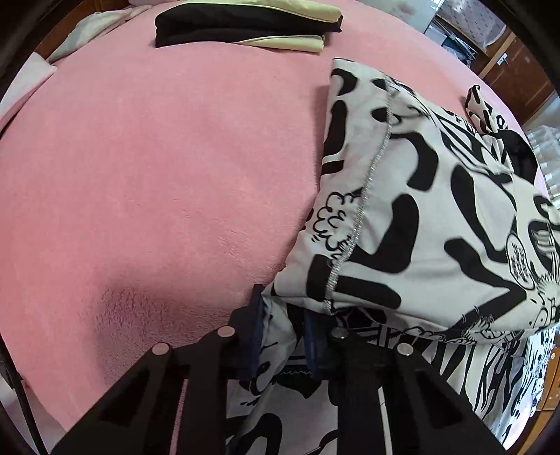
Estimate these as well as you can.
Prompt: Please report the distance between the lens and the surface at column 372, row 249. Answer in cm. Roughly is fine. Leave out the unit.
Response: 10

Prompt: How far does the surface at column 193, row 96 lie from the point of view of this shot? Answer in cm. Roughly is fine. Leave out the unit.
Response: 14

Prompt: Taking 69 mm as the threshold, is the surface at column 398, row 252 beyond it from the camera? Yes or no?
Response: yes

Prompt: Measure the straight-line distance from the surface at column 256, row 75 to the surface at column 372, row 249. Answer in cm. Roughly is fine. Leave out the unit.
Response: 18

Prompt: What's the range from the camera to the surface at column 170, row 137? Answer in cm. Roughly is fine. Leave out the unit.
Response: 13

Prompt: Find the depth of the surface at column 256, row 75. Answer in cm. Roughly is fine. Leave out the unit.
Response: 16

